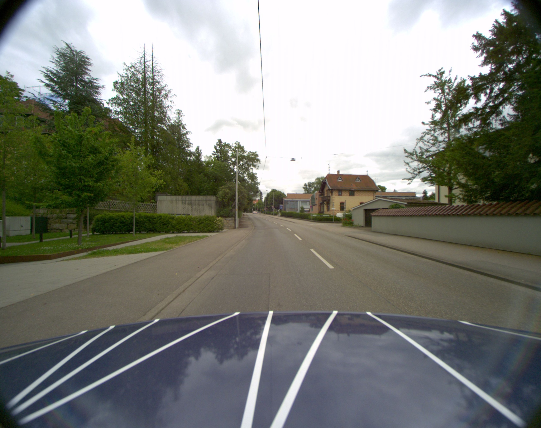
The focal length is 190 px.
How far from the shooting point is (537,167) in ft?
22.1

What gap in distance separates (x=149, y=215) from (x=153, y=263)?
11.3 meters

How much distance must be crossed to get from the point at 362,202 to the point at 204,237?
41728mm

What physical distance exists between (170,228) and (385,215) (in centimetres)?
1677

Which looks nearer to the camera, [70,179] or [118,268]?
[118,268]

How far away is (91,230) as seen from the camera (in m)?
14.6

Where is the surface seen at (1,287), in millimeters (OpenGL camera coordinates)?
(-6125, -1621, -4315)

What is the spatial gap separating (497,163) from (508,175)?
0.60 metres

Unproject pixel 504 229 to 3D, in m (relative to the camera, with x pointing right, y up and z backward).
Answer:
(8.36, -0.47, -6.83)

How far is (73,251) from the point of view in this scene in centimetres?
823

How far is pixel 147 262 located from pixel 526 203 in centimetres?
1448

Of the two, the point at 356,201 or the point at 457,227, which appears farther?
the point at 356,201

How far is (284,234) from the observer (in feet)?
53.1

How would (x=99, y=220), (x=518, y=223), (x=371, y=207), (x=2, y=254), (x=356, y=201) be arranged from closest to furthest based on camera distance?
1. (x=518, y=223)
2. (x=2, y=254)
3. (x=99, y=220)
4. (x=371, y=207)
5. (x=356, y=201)

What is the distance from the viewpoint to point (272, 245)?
1061cm

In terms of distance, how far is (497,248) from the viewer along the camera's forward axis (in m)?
7.02

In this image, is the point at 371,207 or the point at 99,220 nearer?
the point at 99,220

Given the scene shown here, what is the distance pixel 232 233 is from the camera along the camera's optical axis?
53.6 feet

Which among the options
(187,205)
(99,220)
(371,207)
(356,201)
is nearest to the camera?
(99,220)

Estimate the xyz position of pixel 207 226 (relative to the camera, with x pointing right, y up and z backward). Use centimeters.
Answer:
(-546, -85, -1610)

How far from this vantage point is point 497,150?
6.98 m

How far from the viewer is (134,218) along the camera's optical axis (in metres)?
15.2

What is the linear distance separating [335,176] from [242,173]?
907 inches
